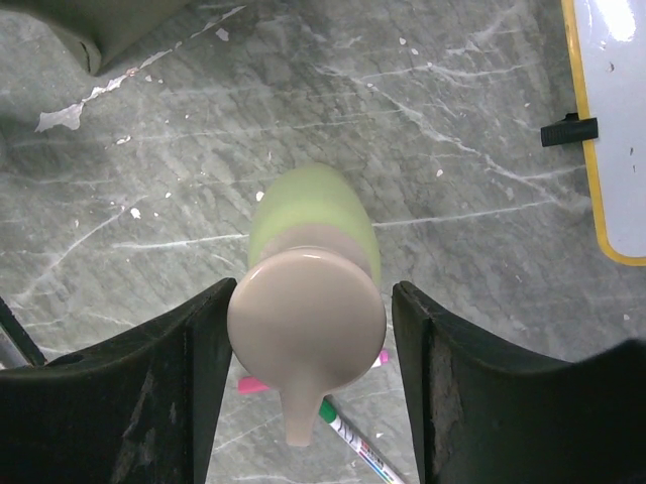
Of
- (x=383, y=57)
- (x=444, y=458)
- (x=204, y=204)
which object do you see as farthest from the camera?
(x=204, y=204)

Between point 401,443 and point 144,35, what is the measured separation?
0.371 meters

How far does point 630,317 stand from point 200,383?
0.343 meters

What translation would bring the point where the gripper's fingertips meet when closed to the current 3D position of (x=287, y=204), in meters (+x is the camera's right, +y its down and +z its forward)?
(-0.016, -0.032, 0.024)

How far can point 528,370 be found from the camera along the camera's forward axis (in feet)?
0.196

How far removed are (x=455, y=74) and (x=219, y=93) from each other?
0.164 m

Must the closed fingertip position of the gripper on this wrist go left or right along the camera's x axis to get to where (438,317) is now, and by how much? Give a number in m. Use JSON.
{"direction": "right", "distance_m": 0.032}

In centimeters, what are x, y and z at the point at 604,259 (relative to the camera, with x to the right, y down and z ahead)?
(20.9, 1.6, 30.0)

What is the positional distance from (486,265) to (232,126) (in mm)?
214

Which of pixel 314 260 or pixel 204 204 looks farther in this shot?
pixel 204 204

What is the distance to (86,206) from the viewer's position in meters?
0.294

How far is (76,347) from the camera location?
0.320 meters

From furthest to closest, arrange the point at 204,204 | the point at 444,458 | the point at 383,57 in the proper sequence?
the point at 204,204, the point at 383,57, the point at 444,458

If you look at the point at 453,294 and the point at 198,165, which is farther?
the point at 453,294

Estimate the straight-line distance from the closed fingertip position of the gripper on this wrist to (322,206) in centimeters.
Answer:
3.5

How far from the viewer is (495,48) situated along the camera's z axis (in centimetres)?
26.7

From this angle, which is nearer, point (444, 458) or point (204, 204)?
point (444, 458)

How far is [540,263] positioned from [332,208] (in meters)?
0.211

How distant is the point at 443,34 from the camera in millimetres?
266

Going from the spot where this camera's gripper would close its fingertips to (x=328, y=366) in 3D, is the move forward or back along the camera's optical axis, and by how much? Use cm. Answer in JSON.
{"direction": "back", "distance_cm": 2.9}

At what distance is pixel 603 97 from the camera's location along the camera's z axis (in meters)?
0.244

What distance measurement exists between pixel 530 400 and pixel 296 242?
3.58 inches

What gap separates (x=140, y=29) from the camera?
257mm

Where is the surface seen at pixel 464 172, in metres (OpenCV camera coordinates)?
(0.097, -0.048, 0.286)

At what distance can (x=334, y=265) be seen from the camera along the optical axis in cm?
11.4

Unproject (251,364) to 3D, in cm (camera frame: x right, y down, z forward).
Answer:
(-2.4, 3.9, 12.2)

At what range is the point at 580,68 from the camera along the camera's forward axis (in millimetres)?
245
